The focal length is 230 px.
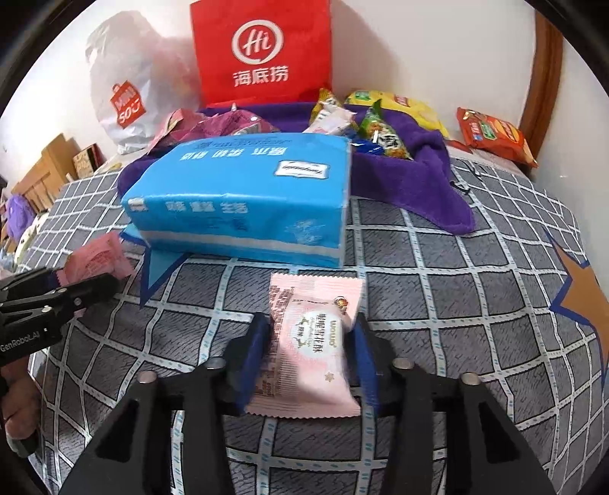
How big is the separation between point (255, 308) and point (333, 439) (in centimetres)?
8.3

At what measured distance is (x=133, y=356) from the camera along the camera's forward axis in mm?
105

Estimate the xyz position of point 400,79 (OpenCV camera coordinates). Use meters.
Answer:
(0.182, -0.356, 0.339)

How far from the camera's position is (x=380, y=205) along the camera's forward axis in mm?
189

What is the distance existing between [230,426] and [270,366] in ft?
0.119

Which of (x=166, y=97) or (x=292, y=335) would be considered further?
(x=166, y=97)

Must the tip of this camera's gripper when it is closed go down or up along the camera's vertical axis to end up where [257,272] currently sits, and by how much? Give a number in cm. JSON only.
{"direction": "up", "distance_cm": 2.8}

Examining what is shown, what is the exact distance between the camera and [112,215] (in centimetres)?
20.4

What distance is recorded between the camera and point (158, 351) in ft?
0.362

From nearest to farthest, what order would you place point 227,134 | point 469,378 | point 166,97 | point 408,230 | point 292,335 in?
point 469,378 < point 292,335 < point 408,230 < point 227,134 < point 166,97

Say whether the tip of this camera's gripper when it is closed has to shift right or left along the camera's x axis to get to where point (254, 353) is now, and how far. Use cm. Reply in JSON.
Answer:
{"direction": "left", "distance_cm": 2.2}

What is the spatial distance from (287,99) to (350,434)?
415mm

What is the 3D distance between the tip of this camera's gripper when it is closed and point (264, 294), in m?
0.033

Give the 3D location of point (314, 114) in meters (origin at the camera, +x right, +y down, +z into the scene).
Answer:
(0.007, -0.175, 0.247)

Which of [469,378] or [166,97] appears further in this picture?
[166,97]

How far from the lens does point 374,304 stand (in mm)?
131

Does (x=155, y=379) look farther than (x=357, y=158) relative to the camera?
No

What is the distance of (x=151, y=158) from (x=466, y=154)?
1.460 feet

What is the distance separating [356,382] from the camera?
0.101 m

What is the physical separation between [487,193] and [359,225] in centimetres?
17.5

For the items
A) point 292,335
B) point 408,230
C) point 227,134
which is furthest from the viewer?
point 227,134

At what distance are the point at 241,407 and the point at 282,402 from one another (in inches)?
1.31

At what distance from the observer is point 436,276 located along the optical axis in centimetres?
14.1

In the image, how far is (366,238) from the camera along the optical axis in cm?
16.5

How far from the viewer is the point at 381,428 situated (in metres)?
0.083

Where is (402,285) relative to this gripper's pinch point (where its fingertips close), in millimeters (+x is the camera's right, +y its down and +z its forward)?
(57, -20, 9)

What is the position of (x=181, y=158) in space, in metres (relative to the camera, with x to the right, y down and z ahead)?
(-0.092, -0.073, 0.140)
